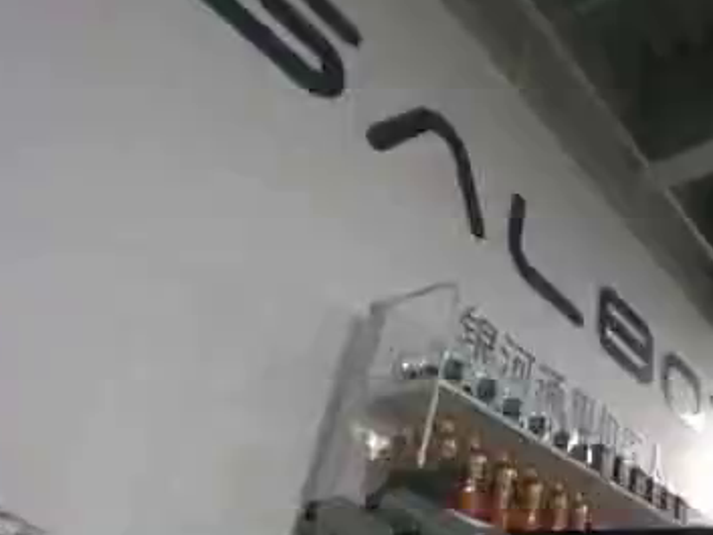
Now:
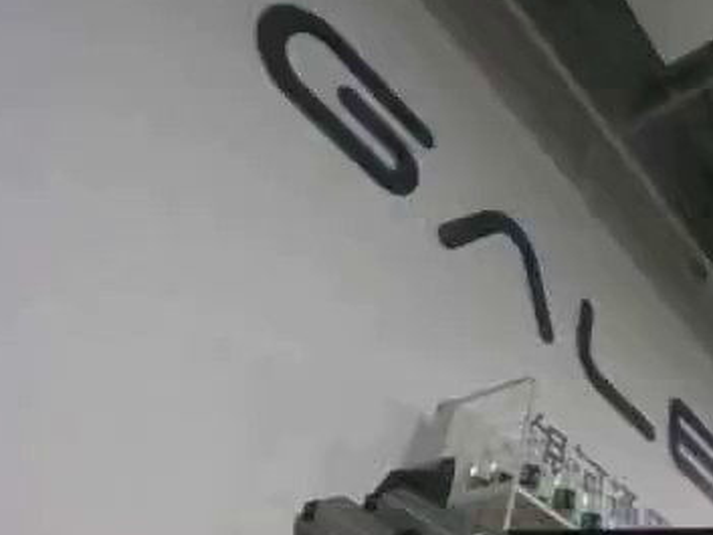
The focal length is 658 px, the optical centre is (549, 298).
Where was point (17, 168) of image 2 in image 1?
out of view
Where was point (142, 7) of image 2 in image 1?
out of view
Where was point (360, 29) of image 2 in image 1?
out of view
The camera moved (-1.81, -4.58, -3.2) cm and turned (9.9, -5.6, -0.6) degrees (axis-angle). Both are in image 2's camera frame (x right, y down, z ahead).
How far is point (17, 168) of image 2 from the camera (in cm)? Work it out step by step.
Match in image 1: out of view, so can't triangulate
Depth ≈ 81.7 cm
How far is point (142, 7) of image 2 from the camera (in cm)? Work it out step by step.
Match in image 1: out of view, so can't triangulate
Depth ≈ 101.9 cm
